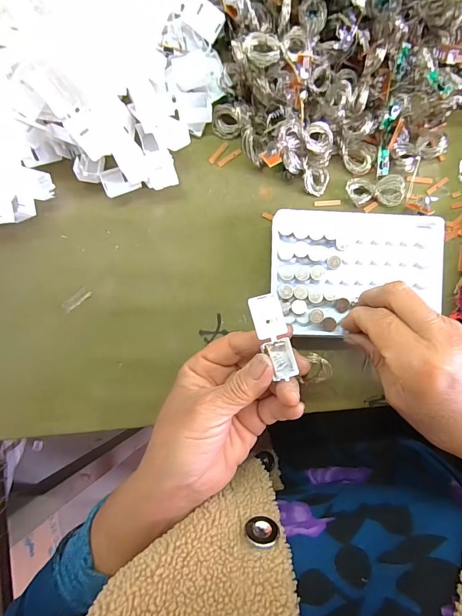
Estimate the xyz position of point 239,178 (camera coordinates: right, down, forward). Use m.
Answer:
(0.011, -0.103, 0.312)

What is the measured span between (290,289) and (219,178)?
4.42 inches

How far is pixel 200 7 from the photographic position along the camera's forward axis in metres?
0.28

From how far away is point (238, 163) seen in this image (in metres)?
0.31

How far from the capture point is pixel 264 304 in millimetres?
233

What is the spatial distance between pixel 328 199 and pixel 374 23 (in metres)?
0.12

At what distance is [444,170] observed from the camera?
293 mm

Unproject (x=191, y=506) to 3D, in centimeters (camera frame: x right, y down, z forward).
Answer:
(-2.6, 14.0, 24.6)

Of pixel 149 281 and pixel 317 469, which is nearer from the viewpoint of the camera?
pixel 149 281

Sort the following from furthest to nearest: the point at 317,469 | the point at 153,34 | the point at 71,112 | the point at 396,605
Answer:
the point at 317,469 > the point at 153,34 > the point at 71,112 > the point at 396,605

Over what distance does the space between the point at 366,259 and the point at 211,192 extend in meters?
0.14

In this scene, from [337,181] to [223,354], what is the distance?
0.564ft

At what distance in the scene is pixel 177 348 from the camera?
298 mm

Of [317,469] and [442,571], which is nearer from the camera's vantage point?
[442,571]

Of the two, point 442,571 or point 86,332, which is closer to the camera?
point 442,571

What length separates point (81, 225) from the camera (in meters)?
0.32

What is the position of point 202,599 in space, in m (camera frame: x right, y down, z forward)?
(-0.016, 0.171, 0.199)

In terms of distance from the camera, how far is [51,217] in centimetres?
32.1

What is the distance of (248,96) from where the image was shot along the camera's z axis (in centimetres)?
30.2

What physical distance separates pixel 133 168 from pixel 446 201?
249 millimetres

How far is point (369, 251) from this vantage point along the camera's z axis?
0.906ft

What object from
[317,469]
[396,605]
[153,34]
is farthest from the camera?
[317,469]

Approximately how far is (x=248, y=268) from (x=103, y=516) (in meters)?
0.21
